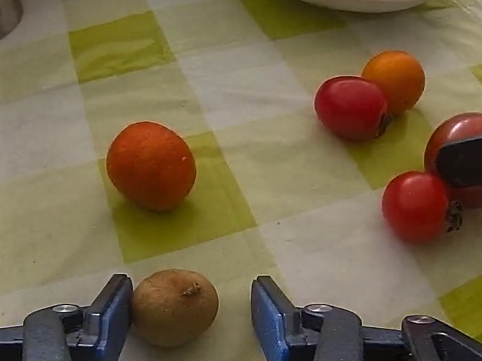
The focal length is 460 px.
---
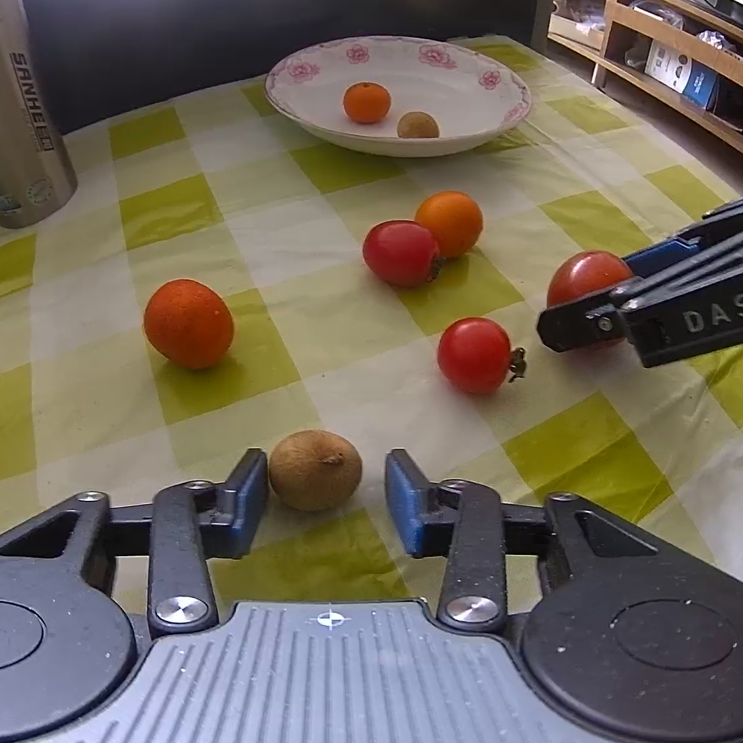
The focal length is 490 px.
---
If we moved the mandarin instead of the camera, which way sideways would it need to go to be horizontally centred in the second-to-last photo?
right
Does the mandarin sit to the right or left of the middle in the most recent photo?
left
